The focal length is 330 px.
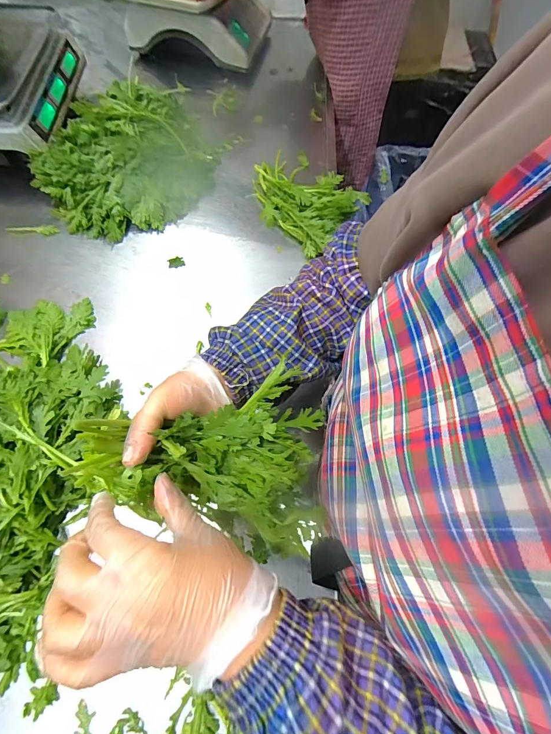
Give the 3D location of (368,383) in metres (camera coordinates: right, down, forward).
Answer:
(0.062, 0.012, 0.217)

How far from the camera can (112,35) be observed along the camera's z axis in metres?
1.161

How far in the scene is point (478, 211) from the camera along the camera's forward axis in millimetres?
159

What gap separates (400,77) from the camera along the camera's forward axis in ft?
2.255

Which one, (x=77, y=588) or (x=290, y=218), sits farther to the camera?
(x=290, y=218)

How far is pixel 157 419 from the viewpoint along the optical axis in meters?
0.276

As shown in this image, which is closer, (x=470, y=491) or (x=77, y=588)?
(x=470, y=491)

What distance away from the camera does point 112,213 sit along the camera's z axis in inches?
22.35

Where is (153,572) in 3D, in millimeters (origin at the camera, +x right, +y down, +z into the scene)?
(-69, 117, 183)

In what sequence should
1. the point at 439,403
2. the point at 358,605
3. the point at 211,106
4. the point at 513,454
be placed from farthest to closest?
the point at 211,106 → the point at 358,605 → the point at 439,403 → the point at 513,454

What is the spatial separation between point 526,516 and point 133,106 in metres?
0.776

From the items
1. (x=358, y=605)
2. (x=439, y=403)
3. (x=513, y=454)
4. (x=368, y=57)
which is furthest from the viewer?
(x=368, y=57)

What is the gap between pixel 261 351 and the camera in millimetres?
310

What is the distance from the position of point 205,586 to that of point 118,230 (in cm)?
57.8

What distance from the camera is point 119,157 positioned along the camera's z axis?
1.872 ft

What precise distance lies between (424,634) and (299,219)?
561mm

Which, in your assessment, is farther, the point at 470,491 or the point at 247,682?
the point at 247,682

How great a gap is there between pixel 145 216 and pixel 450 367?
58.6 cm

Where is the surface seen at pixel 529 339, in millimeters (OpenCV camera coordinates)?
(104, -11, 134)

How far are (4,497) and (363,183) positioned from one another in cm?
96.0

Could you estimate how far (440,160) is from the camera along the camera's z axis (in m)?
0.188

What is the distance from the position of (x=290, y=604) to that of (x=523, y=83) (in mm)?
312

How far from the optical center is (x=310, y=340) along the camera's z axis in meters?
0.345
